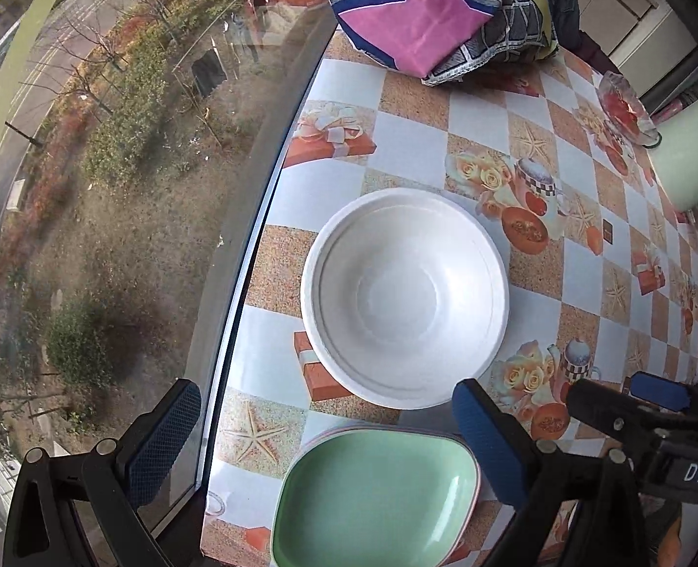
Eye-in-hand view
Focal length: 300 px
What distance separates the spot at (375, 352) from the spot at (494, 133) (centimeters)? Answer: It comes to 24.5 centimetres.
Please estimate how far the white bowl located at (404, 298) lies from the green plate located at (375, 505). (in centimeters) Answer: Approximately 17.2 centimetres.
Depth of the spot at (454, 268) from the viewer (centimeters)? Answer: 22.1 centimetres.
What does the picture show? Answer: A robot-style gripper is above a table with a round white bowl and a green dish on a checked cover, with a bag at the far end and shrubs and bare ground seen through a window on the left.
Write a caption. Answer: A gripper reaches toward dishes on a checked, patterned tablecloth beside a window.
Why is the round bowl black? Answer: The round bowl is white, not black.
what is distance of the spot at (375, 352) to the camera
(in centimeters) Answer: I'd say 20.4 centimetres.
